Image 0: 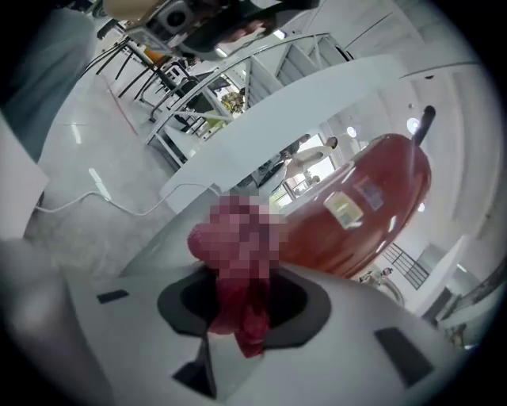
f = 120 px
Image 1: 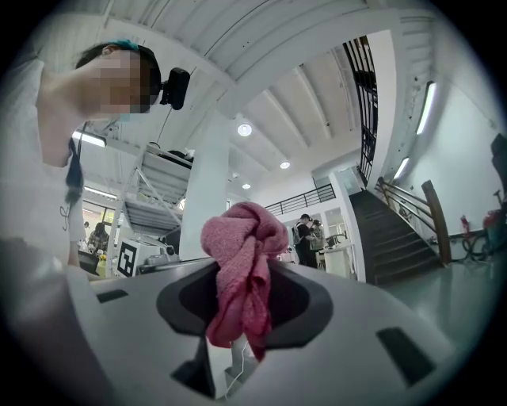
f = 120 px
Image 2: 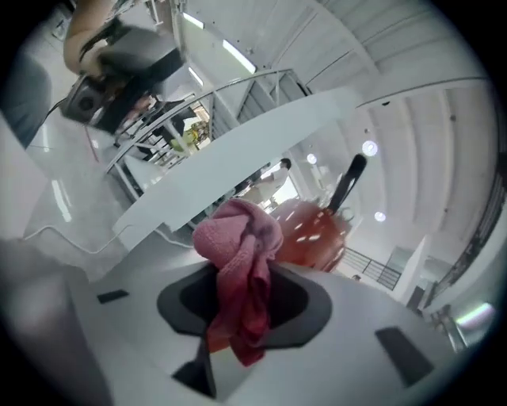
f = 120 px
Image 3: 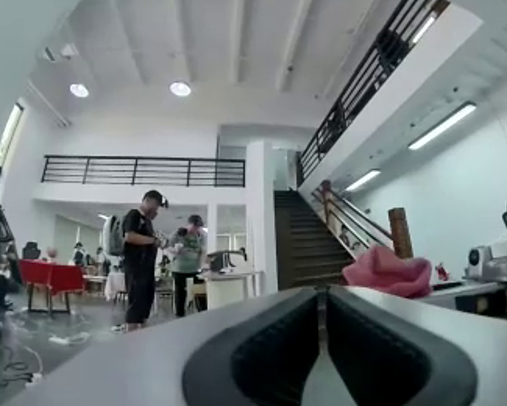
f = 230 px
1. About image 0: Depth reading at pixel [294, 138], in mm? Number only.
551
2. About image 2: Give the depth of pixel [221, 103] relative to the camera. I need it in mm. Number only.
802
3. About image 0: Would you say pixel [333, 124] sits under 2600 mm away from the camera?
no
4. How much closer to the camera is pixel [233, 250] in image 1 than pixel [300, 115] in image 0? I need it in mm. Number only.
428
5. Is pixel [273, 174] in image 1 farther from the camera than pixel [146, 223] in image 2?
yes
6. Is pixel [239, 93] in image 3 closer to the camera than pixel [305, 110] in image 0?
no
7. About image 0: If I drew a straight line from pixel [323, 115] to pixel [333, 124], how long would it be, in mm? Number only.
6360
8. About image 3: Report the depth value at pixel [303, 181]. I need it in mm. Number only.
6090
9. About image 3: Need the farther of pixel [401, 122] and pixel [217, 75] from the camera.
pixel [217, 75]
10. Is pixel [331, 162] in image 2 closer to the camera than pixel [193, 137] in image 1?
no
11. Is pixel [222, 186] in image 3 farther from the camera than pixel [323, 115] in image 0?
yes
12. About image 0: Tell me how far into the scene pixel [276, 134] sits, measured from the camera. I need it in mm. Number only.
543
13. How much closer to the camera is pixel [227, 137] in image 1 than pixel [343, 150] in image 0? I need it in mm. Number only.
3663
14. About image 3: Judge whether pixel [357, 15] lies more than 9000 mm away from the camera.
no
